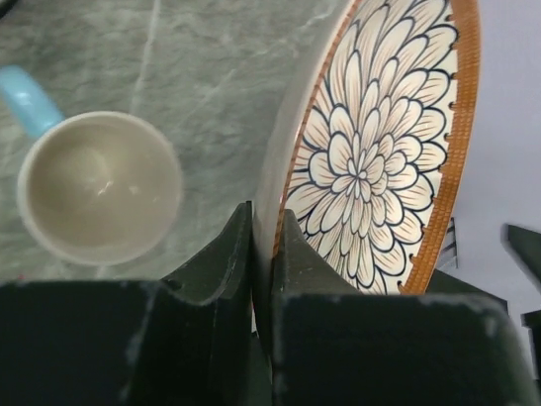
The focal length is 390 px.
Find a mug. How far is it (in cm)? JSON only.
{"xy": [101, 182], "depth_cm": 29.0}
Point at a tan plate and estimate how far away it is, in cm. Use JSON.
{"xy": [367, 151], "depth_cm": 20.1}
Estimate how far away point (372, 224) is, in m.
0.23
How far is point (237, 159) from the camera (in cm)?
37.9
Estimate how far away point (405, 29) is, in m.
0.19
